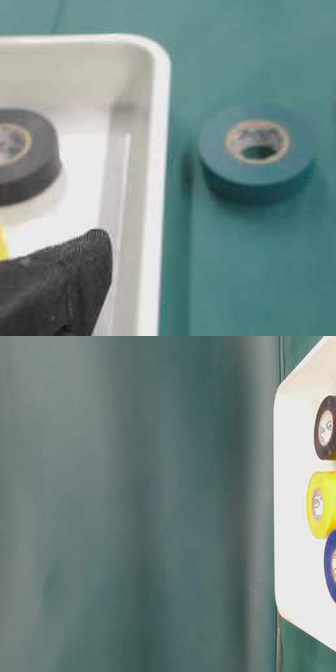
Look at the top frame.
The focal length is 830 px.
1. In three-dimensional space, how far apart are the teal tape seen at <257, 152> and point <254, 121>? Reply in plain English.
Looks like 1.9 centimeters.
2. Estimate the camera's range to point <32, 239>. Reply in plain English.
Close to 47.4 centimeters.
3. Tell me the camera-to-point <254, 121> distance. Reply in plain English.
50.8 centimeters.
